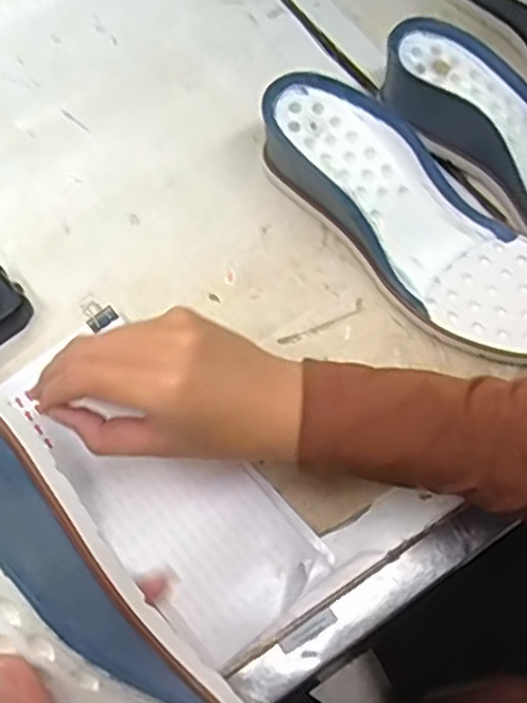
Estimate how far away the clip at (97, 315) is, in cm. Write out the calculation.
Opposite edges: (85, 299), (109, 326)
Physical size ≈ 2.4 cm
Apparent size = √((109 − 85)² + (326 − 299)²) = 36 px
Focal length ≈ 730 px
Depth = focal length × physical size / apparent size = 730 × 2.4 / 36 = 48.7 cm
